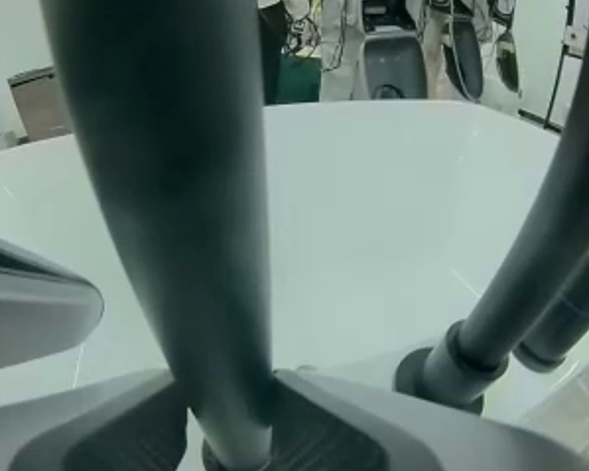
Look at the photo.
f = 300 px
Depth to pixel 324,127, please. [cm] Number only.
74.0

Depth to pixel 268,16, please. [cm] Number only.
88.9

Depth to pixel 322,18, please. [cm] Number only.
114.5

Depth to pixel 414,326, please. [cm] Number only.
72.5

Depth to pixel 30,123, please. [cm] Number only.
185.9

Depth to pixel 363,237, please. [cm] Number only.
85.9

